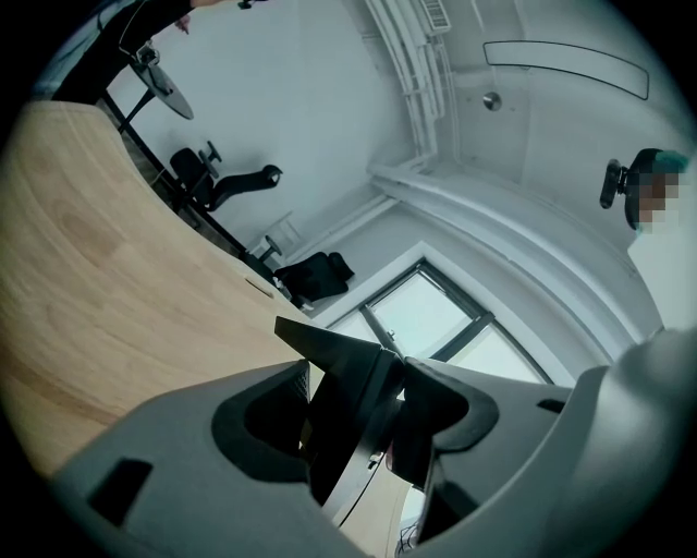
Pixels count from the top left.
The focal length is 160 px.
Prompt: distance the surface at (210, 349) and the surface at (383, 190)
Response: 2.25 meters

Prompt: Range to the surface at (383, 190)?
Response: 1.96 meters

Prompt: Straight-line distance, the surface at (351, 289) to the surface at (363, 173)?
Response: 1.56 meters

